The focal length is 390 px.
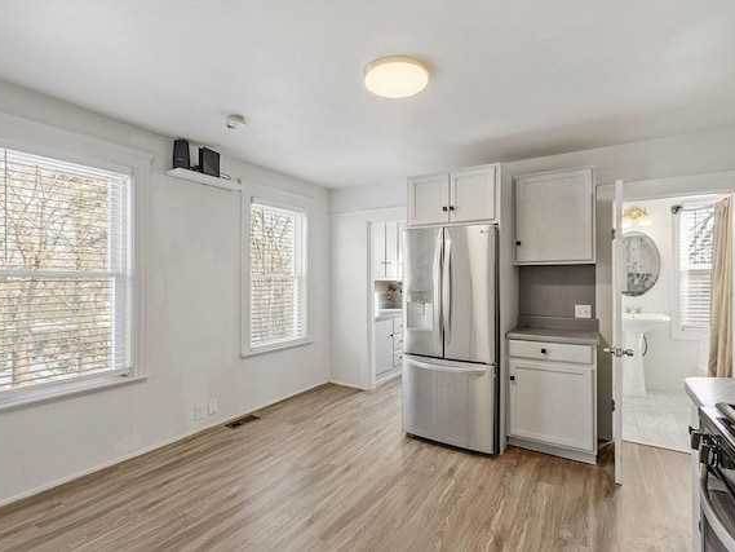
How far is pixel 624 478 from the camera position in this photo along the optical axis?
2.63 m

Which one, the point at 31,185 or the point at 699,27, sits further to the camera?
the point at 31,185

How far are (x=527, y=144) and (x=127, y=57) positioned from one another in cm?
281

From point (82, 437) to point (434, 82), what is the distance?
3.20m

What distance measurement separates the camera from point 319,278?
4858mm

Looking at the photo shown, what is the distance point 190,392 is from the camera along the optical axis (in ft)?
11.0

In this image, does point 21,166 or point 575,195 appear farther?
point 575,195

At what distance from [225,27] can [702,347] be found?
5.52 m

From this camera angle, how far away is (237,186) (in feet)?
12.1

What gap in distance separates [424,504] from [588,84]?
265 cm

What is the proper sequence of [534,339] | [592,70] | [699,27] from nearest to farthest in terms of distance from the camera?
[699,27] < [592,70] < [534,339]

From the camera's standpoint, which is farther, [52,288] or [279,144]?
[279,144]

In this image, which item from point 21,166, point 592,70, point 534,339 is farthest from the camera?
point 534,339

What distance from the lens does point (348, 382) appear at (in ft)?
15.9

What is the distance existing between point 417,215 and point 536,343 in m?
1.43

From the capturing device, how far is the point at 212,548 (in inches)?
78.6

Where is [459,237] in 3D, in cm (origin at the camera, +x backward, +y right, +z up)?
(-311, 74, 31)

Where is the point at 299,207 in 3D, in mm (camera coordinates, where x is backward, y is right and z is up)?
(-4514, -785, 790)

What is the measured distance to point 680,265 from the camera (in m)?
4.52

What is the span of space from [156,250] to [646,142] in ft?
13.0

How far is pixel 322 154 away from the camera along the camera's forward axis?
3596mm

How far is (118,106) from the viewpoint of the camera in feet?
8.58

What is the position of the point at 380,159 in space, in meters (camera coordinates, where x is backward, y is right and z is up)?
(-3.73, 0.13, 1.11)
